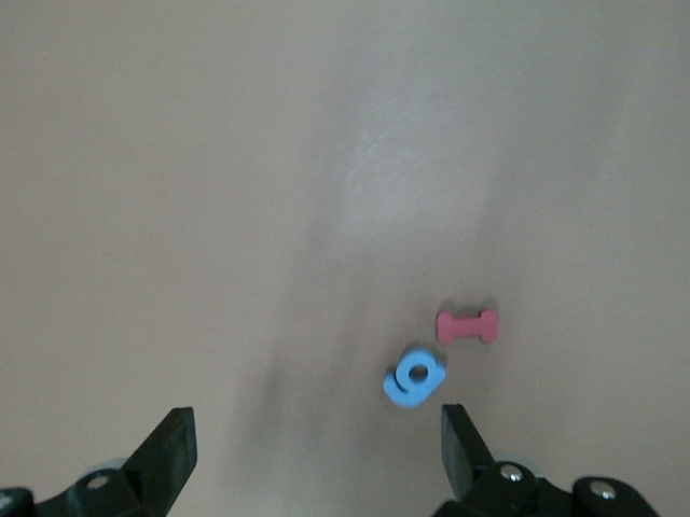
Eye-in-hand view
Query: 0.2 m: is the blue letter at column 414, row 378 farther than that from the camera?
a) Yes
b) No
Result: a
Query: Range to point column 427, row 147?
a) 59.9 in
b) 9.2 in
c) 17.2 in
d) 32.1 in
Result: b
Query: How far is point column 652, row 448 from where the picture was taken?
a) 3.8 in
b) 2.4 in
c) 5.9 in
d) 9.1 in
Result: d
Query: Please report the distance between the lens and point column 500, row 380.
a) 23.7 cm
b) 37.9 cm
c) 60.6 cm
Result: a
